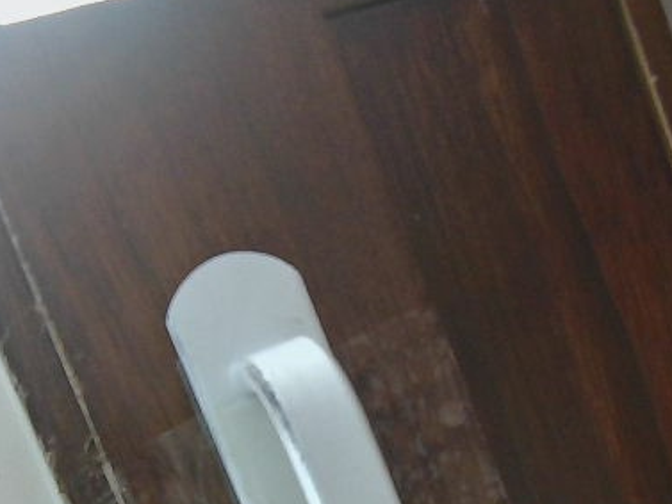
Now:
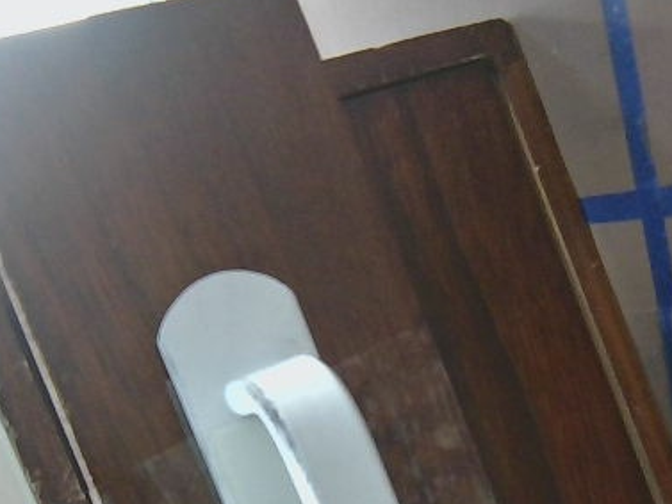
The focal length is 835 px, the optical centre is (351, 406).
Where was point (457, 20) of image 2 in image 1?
out of view
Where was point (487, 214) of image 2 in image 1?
[593, 134]
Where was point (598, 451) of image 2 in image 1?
out of view
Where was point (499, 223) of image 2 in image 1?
[608, 145]
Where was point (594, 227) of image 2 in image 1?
out of view
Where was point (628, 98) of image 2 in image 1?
out of view
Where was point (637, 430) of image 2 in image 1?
out of view
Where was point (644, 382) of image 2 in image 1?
out of view
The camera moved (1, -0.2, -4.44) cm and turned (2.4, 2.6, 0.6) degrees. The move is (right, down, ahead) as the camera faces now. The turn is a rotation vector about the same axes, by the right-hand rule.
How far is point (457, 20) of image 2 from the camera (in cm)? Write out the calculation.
In image 1: out of view, so can't triangulate
Depth ≈ 32.1 cm
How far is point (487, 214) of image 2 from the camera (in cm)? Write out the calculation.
In image 1: (593, 134)
Lens distortion: small
Without the rotation = (593, 134) rotated by (-2.4, -2.6, -0.6) degrees = (547, 173)
Parallax in x = 547 - 487 = 60 px
Pixels from centre = 547 - 351 = 196 px
Depth = (focal length · move right - pixels from centre · move ahead) / parallax = (835 · 1 - 196 · (-4.44)) / 60 = (835 - (-870.24)) / 60 = 1705.24 / 60 = 28.4 cm
